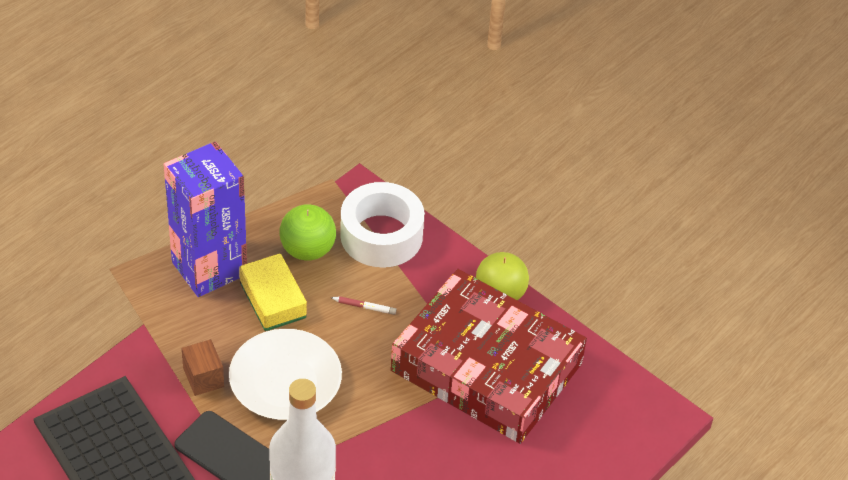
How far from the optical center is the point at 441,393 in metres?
2.390

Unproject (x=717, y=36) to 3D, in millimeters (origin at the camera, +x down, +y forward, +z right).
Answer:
(-427, 3873, 616)

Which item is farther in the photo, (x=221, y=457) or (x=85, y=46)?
(x=85, y=46)

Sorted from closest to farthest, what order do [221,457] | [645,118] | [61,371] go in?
[221,457], [61,371], [645,118]

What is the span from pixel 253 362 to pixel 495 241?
1.131m

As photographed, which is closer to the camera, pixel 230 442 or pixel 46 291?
pixel 230 442

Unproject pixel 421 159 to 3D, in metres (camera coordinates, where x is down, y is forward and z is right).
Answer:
(-0.157, 3.601, -0.005)

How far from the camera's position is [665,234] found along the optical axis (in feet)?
11.502

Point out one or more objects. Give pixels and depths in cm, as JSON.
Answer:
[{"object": "bottle", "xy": [302, 440], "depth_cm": 207.3}, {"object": "sponge", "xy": [272, 292], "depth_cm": 245.6}]

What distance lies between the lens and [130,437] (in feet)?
7.607

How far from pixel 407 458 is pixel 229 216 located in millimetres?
392

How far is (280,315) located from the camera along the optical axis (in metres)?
2.445

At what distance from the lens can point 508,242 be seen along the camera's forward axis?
3473mm

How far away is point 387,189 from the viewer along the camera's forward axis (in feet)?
8.433

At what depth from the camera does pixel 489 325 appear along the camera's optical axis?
7.903ft

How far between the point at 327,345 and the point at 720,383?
108.9cm

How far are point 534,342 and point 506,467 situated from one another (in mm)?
170

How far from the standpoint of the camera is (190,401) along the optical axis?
7.807 ft
